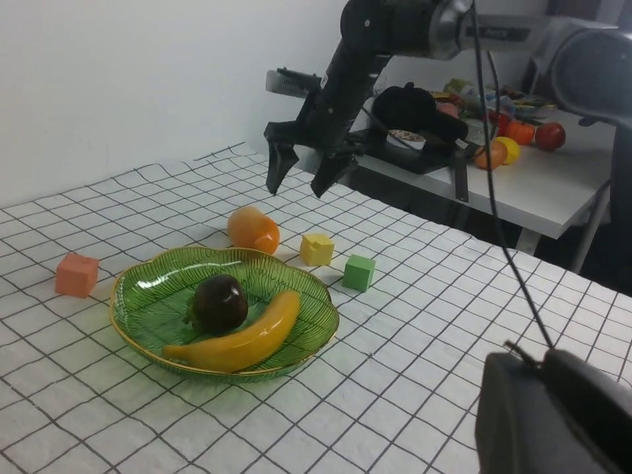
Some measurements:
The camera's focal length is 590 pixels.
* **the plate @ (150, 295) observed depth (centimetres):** 70.8
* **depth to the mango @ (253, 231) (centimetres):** 81.8
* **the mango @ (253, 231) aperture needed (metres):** 0.076
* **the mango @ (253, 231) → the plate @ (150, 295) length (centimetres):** 17.7
